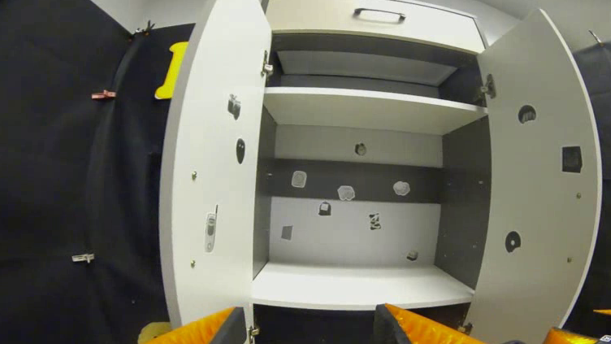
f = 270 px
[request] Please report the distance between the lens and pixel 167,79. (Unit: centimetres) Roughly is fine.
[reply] about 84 centimetres
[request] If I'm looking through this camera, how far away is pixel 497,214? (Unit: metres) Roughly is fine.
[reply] about 0.40 metres
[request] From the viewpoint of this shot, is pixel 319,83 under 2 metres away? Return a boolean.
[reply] true
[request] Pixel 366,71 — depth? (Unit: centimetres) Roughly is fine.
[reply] about 68 centimetres
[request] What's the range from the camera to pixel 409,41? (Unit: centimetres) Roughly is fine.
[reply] about 47 centimetres
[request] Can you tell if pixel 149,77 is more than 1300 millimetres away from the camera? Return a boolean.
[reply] false
